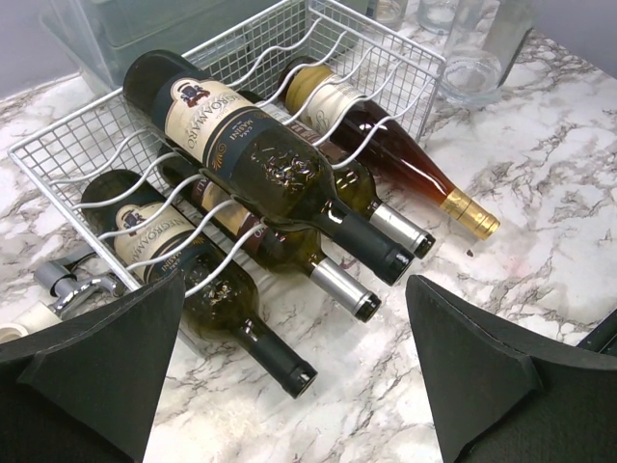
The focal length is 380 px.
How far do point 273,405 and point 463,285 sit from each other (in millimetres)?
240

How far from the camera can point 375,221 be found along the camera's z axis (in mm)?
405

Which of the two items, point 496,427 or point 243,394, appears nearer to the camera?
point 496,427

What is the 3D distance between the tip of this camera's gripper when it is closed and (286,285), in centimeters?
27.0

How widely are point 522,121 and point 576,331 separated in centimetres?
32.2

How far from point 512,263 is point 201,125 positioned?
1.213 ft

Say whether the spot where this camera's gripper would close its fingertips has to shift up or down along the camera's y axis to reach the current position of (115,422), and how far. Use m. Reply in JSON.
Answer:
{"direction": "down", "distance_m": 0.030}

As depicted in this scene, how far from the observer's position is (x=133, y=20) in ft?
1.230

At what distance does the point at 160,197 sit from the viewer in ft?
1.266

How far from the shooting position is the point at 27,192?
18.54 inches

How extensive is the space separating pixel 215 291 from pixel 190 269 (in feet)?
0.100

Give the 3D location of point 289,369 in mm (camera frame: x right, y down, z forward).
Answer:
(-18, 111, 314)

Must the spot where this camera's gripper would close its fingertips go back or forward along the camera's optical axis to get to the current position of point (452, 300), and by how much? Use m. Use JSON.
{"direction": "back", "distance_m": 0.036}

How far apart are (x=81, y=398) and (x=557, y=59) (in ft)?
2.661

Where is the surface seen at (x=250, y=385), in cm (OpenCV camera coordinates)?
(-5.9, 14.3, 36.2)

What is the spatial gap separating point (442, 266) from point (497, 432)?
1.216 feet

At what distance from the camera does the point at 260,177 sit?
283 millimetres

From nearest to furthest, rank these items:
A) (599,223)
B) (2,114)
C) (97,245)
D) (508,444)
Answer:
(508,444) < (97,245) < (599,223) < (2,114)

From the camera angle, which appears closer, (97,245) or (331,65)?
(97,245)

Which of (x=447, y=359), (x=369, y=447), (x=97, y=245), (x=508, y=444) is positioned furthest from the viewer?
(x=369, y=447)

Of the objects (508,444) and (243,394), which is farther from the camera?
(243,394)

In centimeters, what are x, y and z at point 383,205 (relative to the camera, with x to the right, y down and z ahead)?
(7.7, -3.2, 40.7)

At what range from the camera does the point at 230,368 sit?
0.369 m

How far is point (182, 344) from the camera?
1.245ft

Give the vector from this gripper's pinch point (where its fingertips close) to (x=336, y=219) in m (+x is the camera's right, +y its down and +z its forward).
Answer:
(0.025, -0.031, 0.133)

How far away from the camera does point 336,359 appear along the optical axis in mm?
376

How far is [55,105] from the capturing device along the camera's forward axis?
1.816 feet
